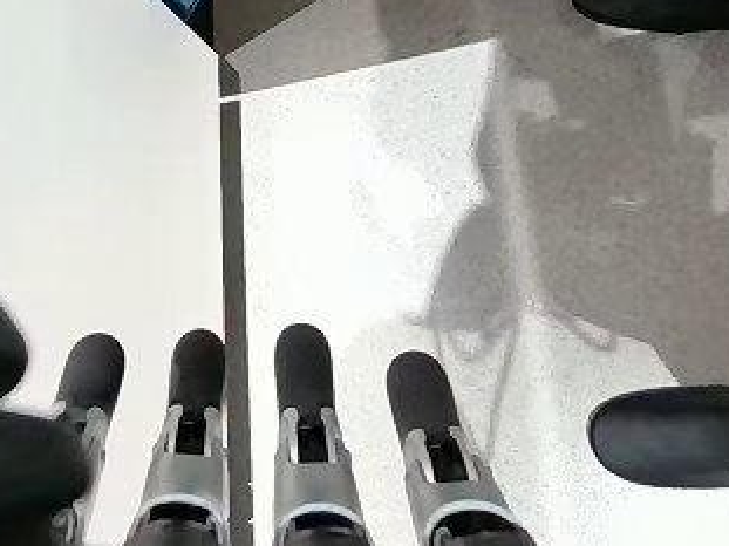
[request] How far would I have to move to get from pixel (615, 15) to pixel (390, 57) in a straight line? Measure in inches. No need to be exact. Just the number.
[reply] 7
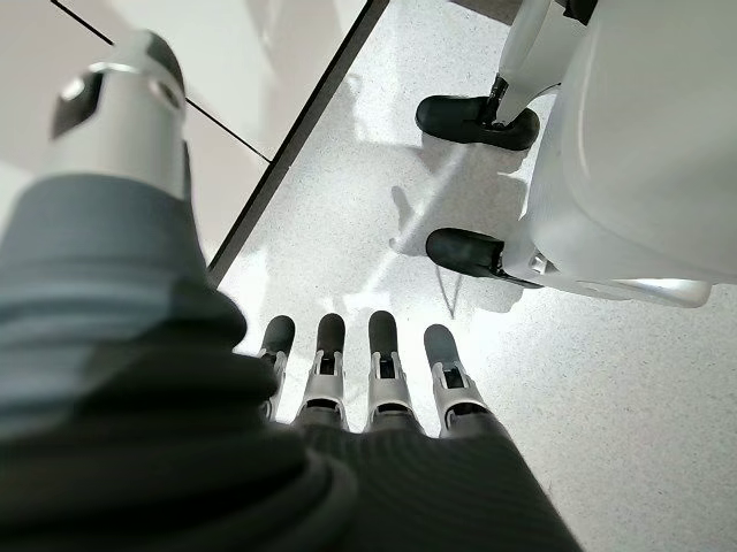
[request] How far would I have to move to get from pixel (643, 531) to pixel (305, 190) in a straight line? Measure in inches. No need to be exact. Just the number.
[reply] 26
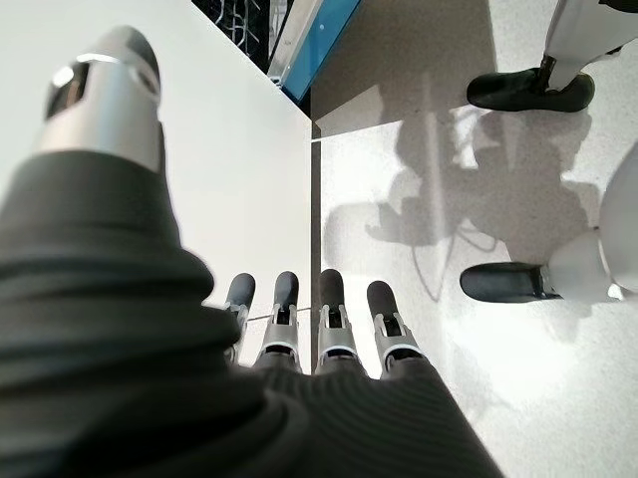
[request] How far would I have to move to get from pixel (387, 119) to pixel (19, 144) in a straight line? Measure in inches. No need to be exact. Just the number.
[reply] 23
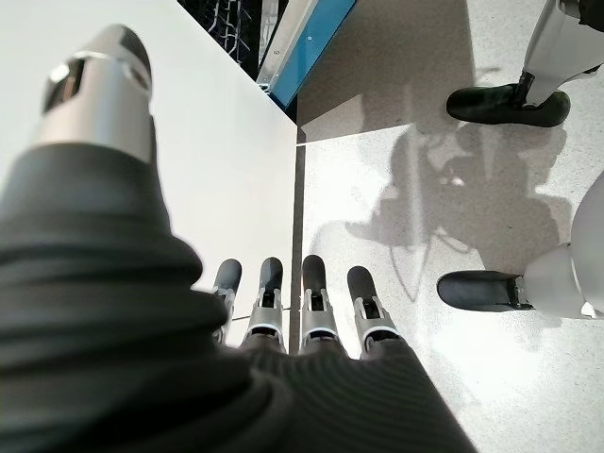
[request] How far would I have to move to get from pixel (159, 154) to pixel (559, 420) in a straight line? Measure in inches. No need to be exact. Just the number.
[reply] 25
